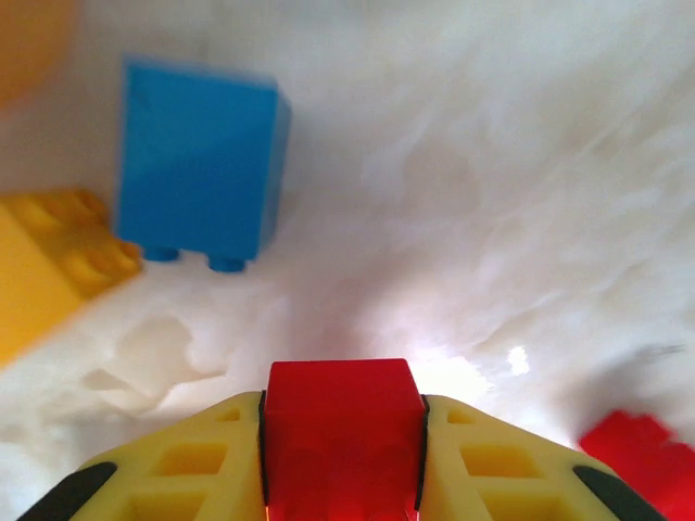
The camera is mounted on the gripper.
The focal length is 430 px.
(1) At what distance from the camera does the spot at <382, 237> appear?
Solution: 0.126 metres
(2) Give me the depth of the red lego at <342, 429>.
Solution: 0.086 metres
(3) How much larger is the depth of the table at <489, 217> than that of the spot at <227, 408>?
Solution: 0.043 metres
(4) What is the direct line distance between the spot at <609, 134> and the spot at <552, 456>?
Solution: 0.097 metres
